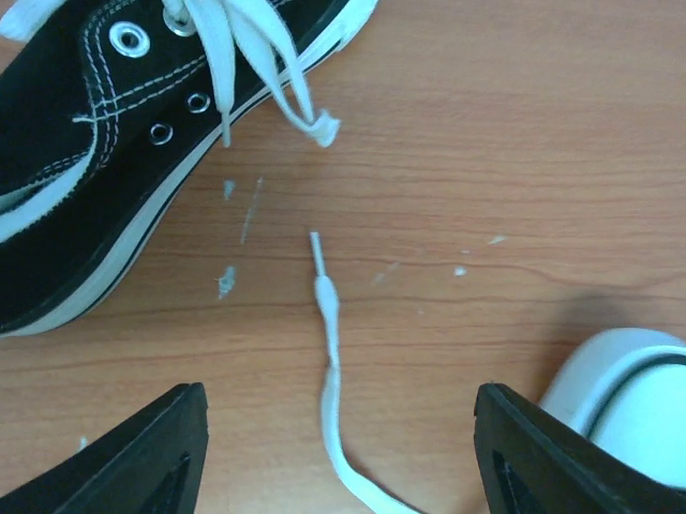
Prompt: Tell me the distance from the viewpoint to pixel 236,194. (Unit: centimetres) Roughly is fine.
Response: 18

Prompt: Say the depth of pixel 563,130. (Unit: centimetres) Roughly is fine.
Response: 21

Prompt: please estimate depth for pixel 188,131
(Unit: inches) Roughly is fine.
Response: 6

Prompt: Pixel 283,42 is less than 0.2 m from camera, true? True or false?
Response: True.

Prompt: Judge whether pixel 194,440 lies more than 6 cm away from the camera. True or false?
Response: True.

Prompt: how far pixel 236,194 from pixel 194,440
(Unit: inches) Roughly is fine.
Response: 4

